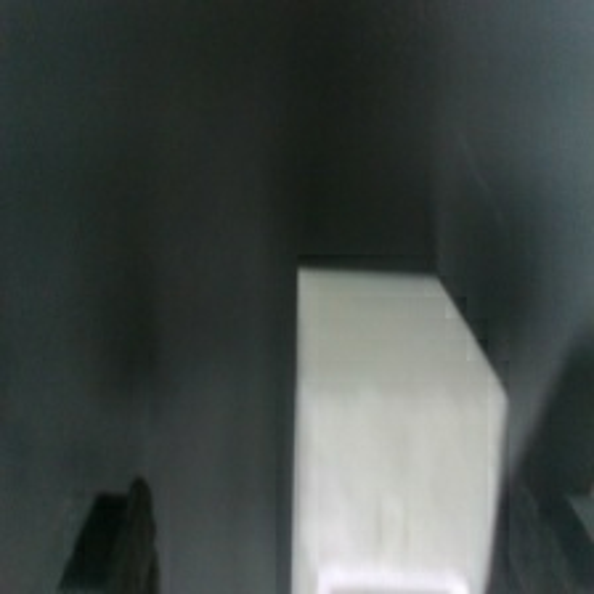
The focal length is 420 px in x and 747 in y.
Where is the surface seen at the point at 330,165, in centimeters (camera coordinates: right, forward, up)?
(0.6, 9.0, 1.5)

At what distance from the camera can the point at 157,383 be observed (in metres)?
0.099

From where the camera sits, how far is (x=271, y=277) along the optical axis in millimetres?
94

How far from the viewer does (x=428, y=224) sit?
0.093m

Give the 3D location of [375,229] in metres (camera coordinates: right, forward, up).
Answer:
(0.016, 0.093, 0.008)

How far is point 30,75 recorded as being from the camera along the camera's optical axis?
0.280 feet

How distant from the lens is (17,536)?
0.343 feet

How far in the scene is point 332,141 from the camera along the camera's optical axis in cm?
8.9

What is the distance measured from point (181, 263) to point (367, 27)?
4.9 cm

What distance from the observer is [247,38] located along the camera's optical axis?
0.084 meters

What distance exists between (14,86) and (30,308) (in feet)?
0.090

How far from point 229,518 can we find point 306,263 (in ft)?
0.139

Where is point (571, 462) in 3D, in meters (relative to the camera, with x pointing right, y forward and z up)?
(0.068, 0.105, -0.024)

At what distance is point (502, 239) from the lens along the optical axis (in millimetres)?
94

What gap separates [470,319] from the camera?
0.098 meters

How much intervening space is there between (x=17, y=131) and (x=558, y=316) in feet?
0.397

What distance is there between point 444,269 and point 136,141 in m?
0.069

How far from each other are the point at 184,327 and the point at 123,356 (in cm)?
1.5
